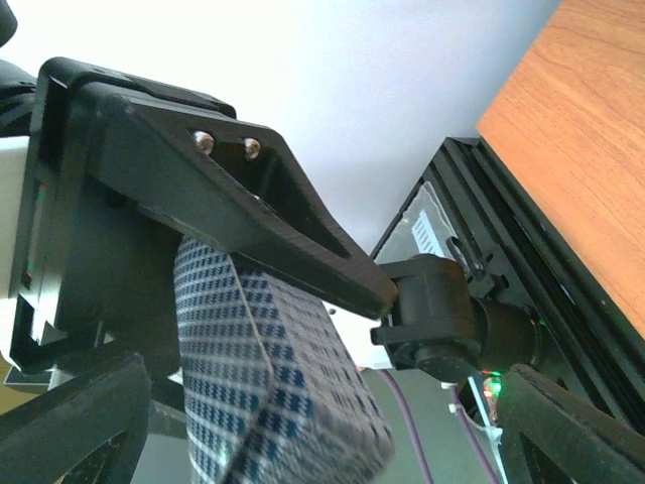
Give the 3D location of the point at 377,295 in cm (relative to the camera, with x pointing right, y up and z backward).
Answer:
(1.3, -1.3, -9.3)

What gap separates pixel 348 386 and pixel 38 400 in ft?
0.172

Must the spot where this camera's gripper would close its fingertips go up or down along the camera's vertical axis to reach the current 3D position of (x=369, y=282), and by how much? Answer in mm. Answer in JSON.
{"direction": "up", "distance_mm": 24}

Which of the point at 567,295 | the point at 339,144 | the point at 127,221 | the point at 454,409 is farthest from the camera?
the point at 339,144

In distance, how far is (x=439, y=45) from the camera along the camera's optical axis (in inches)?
18.43

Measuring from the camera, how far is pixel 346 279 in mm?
92

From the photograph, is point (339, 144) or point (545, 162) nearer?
point (545, 162)

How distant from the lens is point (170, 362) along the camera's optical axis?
12.4cm

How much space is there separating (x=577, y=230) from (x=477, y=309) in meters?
0.107

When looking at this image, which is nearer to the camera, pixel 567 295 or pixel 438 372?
pixel 438 372

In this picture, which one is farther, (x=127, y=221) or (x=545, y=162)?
(x=545, y=162)

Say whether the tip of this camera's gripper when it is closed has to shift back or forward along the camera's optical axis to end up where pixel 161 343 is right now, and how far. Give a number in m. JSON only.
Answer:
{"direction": "forward", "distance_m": 0.033}

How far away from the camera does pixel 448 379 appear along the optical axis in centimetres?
31.3

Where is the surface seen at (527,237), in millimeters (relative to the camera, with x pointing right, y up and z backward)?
(210, 4, -403)

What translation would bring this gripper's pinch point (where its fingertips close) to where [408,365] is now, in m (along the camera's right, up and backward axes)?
(0.066, -0.063, -0.213)

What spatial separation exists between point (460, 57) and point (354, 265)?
1.548 ft

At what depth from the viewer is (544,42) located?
16.03 inches

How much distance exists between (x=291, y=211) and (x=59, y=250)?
64 mm

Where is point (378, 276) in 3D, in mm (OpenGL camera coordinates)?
(14, -9, -100)

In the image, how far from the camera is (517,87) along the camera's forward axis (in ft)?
1.413

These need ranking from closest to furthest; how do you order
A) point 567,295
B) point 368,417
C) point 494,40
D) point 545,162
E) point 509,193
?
point 368,417
point 567,295
point 545,162
point 509,193
point 494,40

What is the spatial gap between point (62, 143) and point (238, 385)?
0.078m

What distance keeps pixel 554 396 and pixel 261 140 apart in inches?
4.02

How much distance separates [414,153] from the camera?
57.1 cm

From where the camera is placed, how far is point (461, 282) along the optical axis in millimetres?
299

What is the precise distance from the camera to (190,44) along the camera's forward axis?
0.449 m

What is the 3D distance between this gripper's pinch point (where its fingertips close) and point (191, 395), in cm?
3.1
